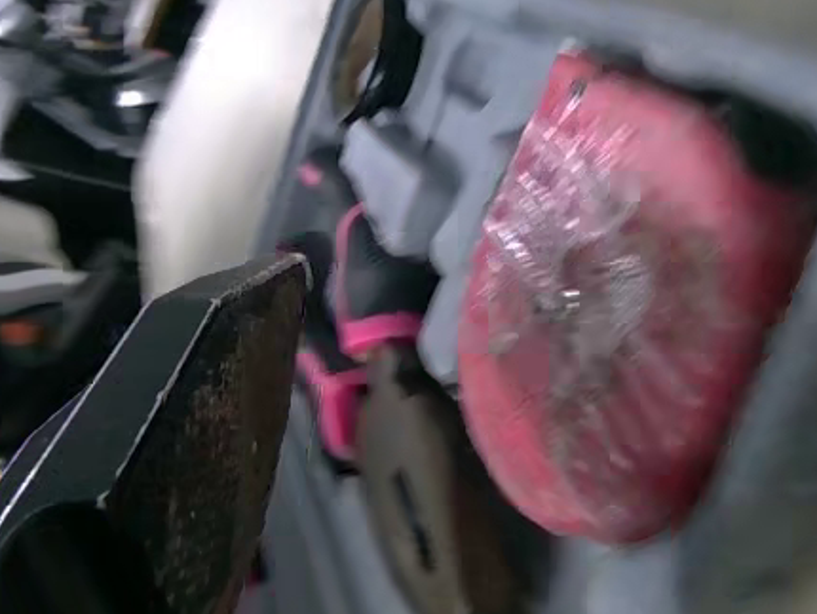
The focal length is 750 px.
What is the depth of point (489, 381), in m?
0.112
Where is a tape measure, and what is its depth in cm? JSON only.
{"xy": [631, 291], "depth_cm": 9.1}
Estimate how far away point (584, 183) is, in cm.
10.3
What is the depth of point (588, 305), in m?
0.098
